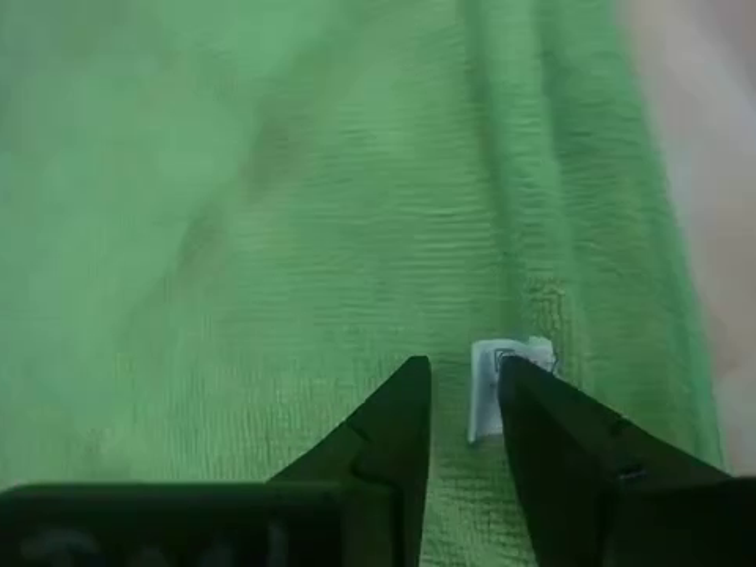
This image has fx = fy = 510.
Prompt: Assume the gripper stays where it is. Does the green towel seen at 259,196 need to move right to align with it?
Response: yes

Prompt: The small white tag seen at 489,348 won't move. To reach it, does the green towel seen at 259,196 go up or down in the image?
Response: down

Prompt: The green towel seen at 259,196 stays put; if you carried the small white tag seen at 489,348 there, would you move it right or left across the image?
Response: left

